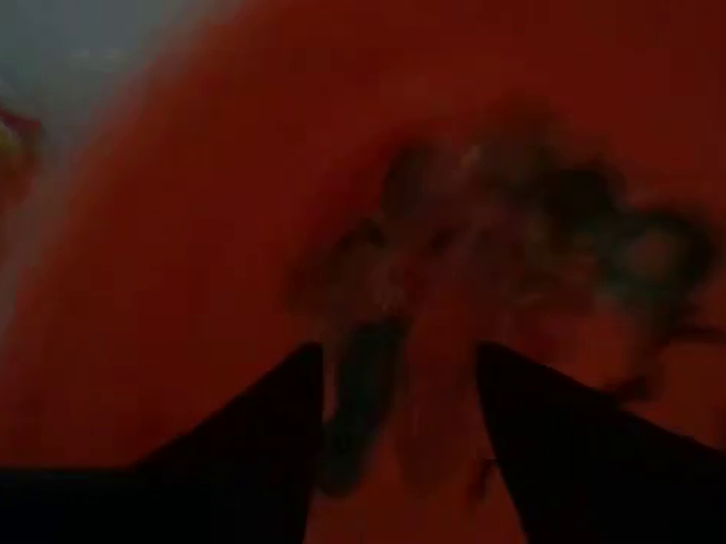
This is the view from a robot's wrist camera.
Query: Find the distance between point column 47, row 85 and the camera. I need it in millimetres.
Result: roughly 124 mm
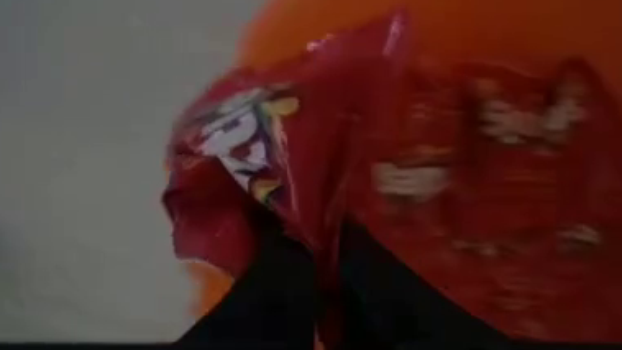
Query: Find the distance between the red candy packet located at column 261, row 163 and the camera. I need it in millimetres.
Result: roughly 97 mm
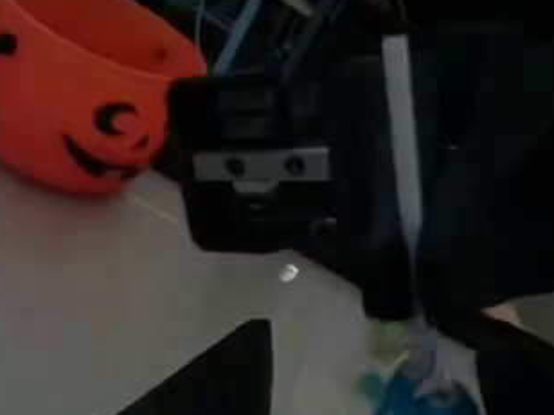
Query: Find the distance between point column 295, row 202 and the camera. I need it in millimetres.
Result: roughly 188 mm
